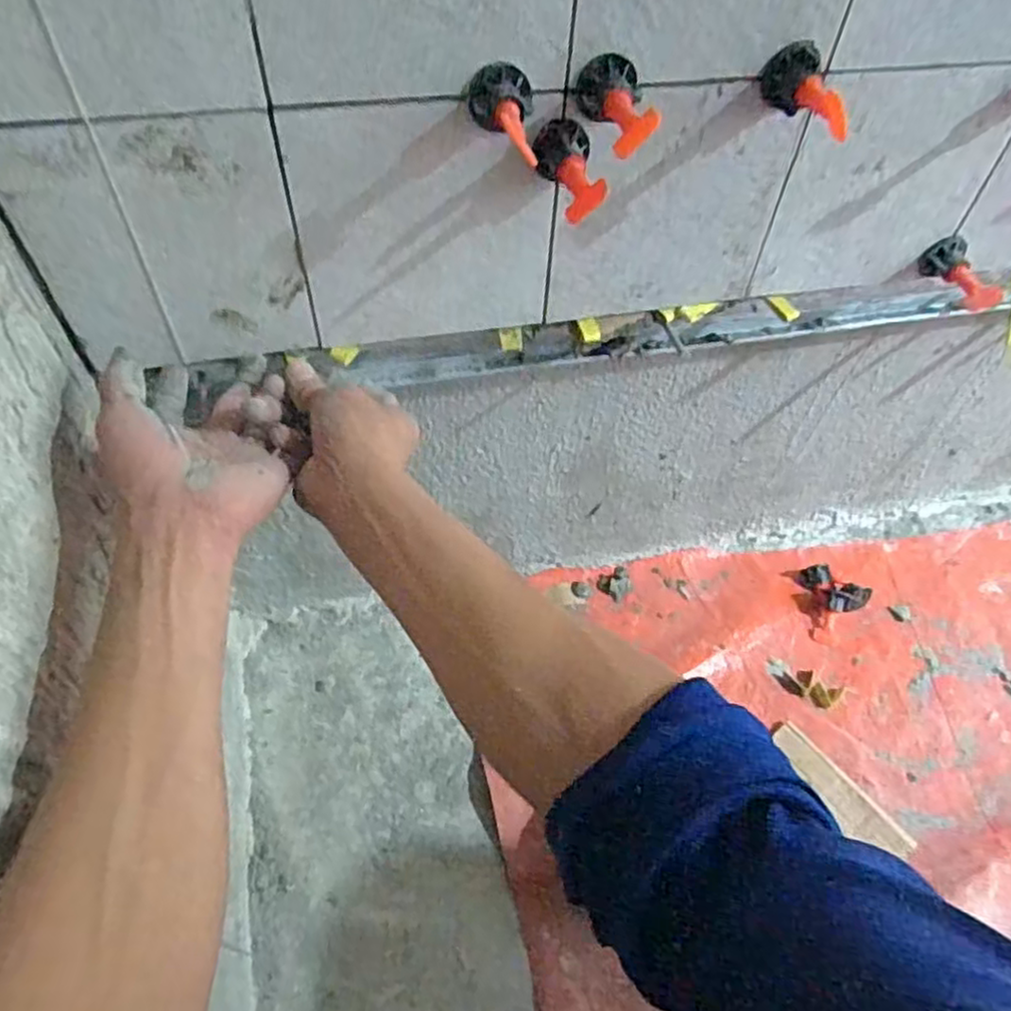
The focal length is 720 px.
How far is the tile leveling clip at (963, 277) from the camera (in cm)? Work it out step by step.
Edges: (932, 243), (983, 311)
Real size ≈ 6.2 cm
Size in pixels = √((983 - 932)² + (311 - 243)²) = 85 px
Distance = focal length × real size / size in pixels = 720 × 6.2 / 85 = 52.5 cm
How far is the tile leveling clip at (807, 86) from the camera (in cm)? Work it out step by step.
Edges: (791, 42), (839, 142)
Real size ≈ 5.9 cm
Size in pixels = √((839 - 791)² + (142 - 42)²) = 111 px
Distance = focal length × real size / size in pixels = 720 × 5.9 / 111 = 38.3 cm
